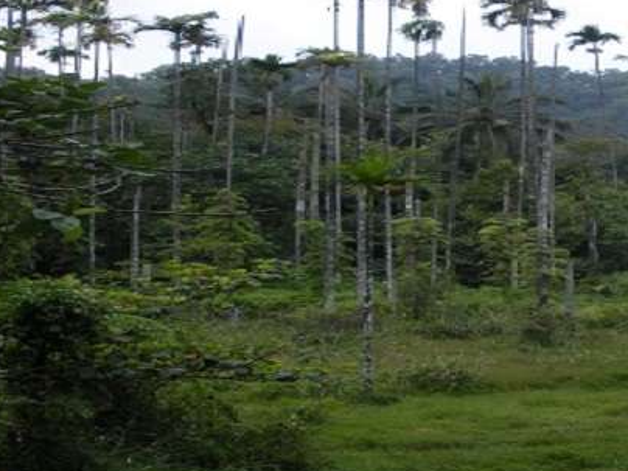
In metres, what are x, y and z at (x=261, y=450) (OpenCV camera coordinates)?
(-0.35, 1.47, 6.80)

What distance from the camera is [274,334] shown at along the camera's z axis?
16.4 m

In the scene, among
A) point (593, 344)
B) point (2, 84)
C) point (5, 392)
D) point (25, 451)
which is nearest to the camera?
point (2, 84)

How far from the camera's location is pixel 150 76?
155 ft

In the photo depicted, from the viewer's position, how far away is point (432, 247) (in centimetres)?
2239

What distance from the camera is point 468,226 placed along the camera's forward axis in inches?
1147

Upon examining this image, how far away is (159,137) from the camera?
30.3 m

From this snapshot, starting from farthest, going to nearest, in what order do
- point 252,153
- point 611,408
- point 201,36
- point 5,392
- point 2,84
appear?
point 252,153 → point 201,36 → point 611,408 → point 5,392 → point 2,84

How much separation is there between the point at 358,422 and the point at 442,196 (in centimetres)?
2001

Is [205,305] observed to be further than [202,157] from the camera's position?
No

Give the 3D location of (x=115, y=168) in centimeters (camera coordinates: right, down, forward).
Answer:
(-44, -15, 222)

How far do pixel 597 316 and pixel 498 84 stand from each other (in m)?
14.8

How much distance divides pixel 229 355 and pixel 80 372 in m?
0.85

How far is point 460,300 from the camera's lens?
2073 cm

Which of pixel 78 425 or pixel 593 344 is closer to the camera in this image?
pixel 78 425

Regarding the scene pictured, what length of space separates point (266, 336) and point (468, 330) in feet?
11.5

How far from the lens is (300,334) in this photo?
15852mm

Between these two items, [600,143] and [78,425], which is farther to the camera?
[600,143]

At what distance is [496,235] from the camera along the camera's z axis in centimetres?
2259

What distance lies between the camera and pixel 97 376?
5015 millimetres

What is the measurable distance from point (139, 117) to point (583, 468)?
30.3 metres

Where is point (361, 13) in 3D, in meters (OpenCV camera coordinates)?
(0.87, -4.09, 17.82)

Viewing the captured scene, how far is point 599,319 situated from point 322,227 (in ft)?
22.0
